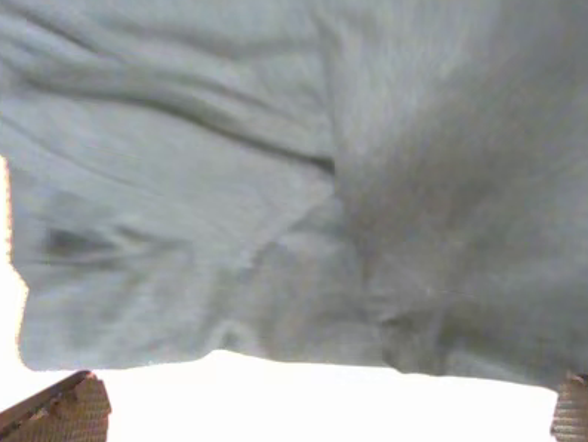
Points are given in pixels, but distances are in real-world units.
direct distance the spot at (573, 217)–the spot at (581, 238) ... 0.9 cm
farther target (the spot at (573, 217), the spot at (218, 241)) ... the spot at (218, 241)
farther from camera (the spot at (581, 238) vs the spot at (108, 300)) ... the spot at (108, 300)
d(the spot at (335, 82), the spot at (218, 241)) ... 10.6 cm
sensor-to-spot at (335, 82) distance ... 22.4 cm
